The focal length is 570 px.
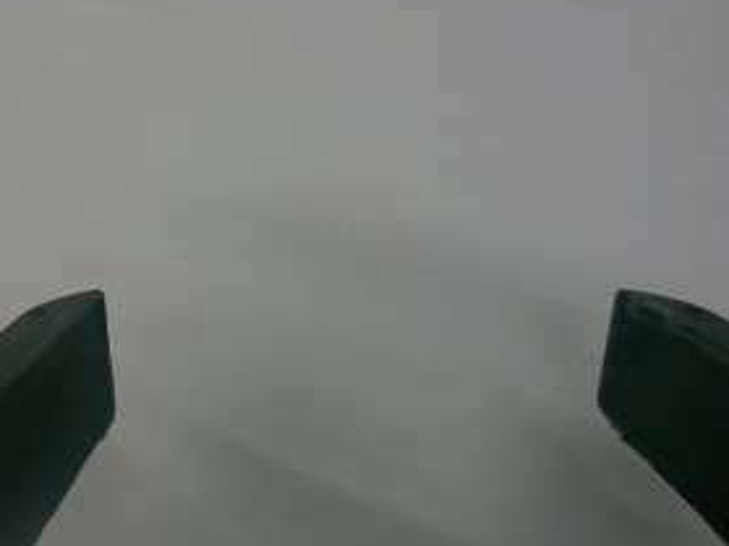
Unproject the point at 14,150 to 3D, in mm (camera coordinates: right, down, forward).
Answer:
(-104, -37, 158)

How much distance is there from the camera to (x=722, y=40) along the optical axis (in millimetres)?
166

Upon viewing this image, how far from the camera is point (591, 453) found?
113 mm

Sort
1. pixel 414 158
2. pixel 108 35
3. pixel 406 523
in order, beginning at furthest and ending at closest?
pixel 108 35
pixel 414 158
pixel 406 523

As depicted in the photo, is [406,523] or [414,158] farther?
[414,158]

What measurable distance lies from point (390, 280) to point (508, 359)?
0.101 feet

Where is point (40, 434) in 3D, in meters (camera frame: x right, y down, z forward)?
(-0.042, 0.021, 0.069)

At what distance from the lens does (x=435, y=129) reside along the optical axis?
0.155 metres

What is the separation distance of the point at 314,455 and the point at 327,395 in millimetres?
13

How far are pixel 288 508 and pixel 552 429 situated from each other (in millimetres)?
54

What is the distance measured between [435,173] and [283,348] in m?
0.060

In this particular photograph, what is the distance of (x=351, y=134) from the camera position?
0.509 ft

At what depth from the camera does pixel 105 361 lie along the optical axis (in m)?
0.088

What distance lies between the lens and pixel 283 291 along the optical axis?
13.2 centimetres

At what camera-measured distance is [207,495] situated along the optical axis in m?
0.110

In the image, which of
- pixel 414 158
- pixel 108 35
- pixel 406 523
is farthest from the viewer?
pixel 108 35

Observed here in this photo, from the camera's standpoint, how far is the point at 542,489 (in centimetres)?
11.0

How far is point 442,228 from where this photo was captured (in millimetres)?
139

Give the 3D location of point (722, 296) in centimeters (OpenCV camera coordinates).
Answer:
(7.5, 0.5, 12.8)

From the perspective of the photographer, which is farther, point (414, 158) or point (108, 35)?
point (108, 35)

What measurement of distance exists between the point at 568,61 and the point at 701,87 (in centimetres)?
3.3

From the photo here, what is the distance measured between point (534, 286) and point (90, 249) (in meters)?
0.109

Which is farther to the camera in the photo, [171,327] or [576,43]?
[576,43]
